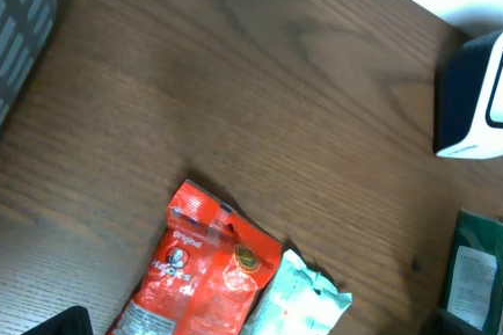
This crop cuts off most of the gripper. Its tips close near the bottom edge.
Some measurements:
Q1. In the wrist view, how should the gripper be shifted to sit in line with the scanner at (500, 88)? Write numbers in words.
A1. right twenty-three centimetres, up one centimetre

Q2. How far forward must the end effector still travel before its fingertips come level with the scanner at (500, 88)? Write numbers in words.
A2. twenty-nine centimetres

